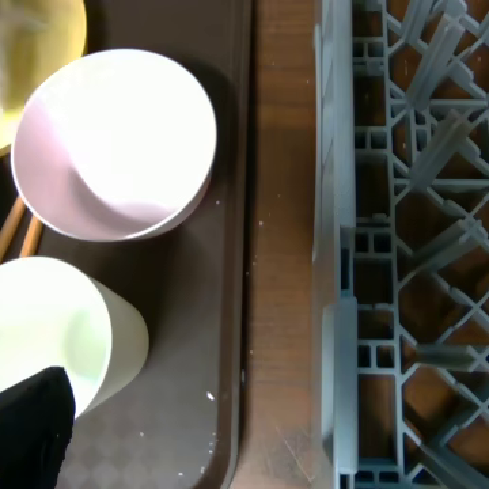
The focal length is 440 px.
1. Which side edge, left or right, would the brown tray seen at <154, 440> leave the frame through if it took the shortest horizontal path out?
left
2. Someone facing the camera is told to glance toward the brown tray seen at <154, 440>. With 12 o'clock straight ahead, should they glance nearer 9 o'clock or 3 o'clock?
3 o'clock
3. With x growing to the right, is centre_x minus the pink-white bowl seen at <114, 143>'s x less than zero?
no
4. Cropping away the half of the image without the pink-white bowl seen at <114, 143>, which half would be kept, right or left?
left
